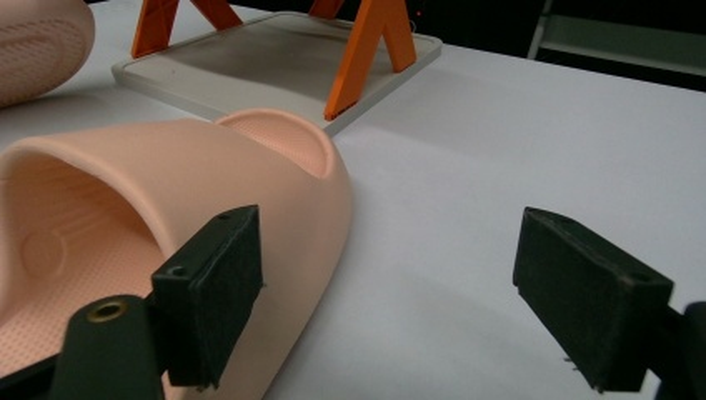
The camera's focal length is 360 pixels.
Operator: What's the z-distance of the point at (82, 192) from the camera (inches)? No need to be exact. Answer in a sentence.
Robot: The estimated depth of the point at (82, 192) from the camera is 6 inches.
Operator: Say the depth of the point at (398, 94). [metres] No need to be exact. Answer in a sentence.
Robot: From where the picture was taken, the point at (398, 94) is about 0.33 metres away.
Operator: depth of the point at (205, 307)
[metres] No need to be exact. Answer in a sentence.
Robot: The point at (205, 307) lies at roughly 0.06 metres from the camera.
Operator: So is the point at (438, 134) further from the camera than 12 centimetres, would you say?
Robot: Yes
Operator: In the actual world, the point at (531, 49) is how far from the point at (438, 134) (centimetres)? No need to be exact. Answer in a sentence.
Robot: As the crow flies, the point at (531, 49) to the point at (438, 134) is 183 centimetres.
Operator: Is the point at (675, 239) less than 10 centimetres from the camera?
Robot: No
